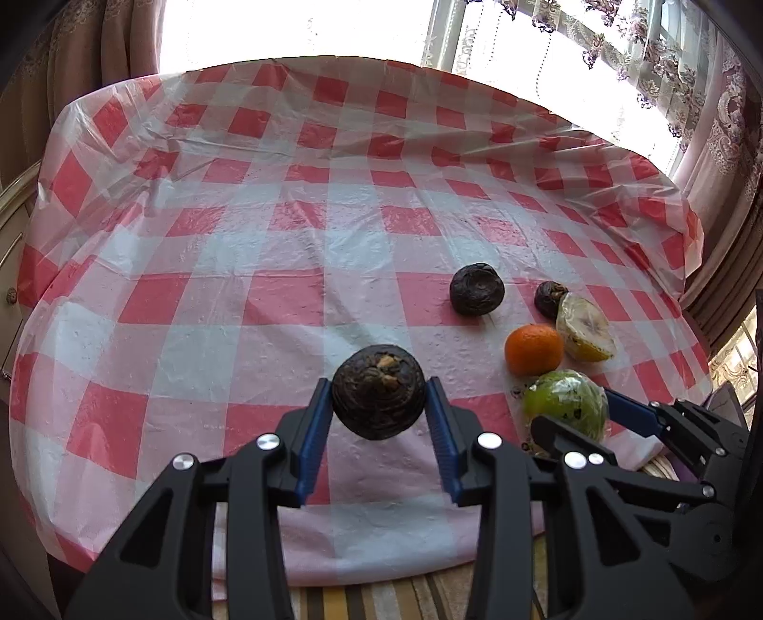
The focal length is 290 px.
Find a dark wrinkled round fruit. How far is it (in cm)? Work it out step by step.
Position in the image: (377, 388)
Edge pixels: (338, 417), (419, 366)
Span in the image = √((419 − 338)² + (417 − 366)²) = 96 px
True span ≈ 3.8 cm
Distance = focal length × true span / span in the image = 290 × 3.8 / 96 = 11.5 cm
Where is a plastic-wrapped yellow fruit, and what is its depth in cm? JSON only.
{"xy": [581, 324], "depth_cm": 18.5}
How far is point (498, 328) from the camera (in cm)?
21.0
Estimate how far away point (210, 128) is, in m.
0.317
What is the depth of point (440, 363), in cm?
18.3
